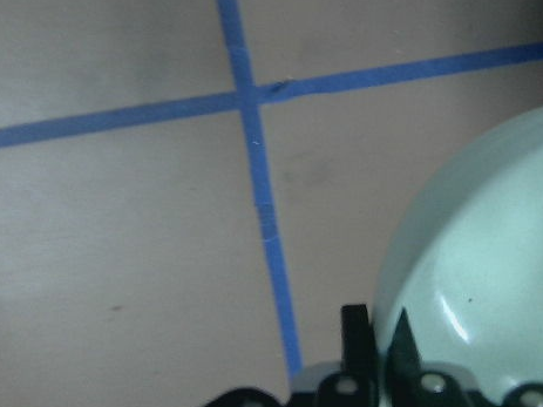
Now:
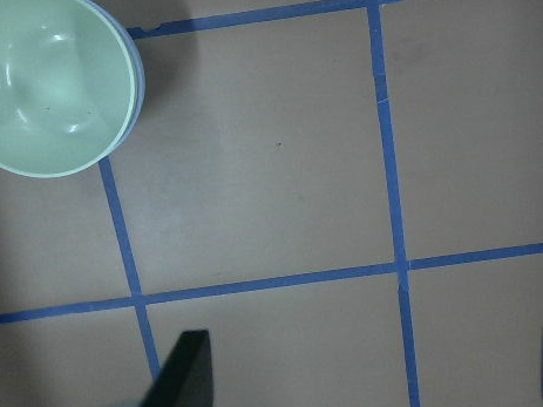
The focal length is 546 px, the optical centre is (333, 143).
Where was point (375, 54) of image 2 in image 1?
[256, 177]
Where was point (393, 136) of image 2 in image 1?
[287, 284]
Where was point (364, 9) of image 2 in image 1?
[235, 113]
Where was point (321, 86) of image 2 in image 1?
[173, 225]
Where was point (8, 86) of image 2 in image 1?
out of view
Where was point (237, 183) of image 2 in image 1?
[50, 366]
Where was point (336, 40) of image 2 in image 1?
[192, 159]
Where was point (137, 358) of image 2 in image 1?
out of view
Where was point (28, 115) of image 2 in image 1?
out of view
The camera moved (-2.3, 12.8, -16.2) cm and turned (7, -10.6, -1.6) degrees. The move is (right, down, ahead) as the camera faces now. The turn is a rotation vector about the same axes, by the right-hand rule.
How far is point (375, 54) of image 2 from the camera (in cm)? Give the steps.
Match in image 1: (256, 177)
Lens distortion: small
With the camera's turn undone = (256, 177) rotated by (-7, 10.6, 1.6) degrees = (355, 244)
Shift in y = 244 - 54 = 190 px
Pixels from centre = 244 - 143 = 101 px
Depth = (focal length * move down - pixels from centre * move ahead) / shift = (546 * 12.8 - 101 * (-16.2)) / 190 = (6988.8 - (-1636.2)) / 190 = 8625 / 190 = 45.4 cm
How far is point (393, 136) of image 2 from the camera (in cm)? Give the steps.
Match in image 1: (287, 284)
Lens distortion: small
With the camera's turn undone = (287, 284) rotated by (-7, 10.6, 1.6) degrees = (384, 358)
Shift in y = 358 - 136 = 222 px
Pixels from centre = 358 - 143 = 215 px
Depth = (focal length * move down - pixels from centre * move ahead) / shift = (546 * 12.8 - 215 * (-16.2)) / 222 = (6988.8 - (-3483)) / 222 = 10471.8 / 222 = 47.2 cm
